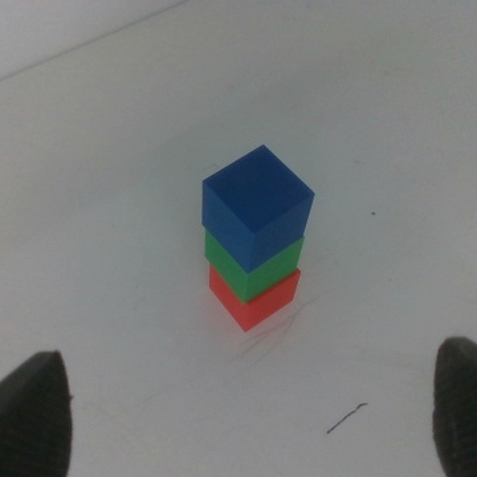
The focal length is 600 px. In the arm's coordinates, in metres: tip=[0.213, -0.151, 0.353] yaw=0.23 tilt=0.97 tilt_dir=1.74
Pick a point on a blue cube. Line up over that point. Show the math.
Blue cube: at (257, 200)
Spot straight below the gripper: below the image
Gap right in the image ≈ 0.024 m
Gap up in the image ≈ 0.186 m
Image right, in the arm's axes = (cos(yaw), sin(yaw)) = (cos(0.23), sin(0.23)) = (0.974, 0.228)
Image up, in the arm's axes = (-sin(yaw), cos(yaw)) = (-0.228, 0.974)
Move = gap right · image right + gap up · image up = 0.024 · (0.974, 0.228) + 0.186 · (-0.228, 0.974) = (-0.019, 0.187) m
Goal = tip + move = (0.213, -0.151) + (-0.019, 0.187) = (0.194, 0.036) m
Length of the move = √((-0.019)² + 0.187²) = 0.188 m
Lined up before moving (within 0.02 m)? 0.188 ≥ 0.02, so no
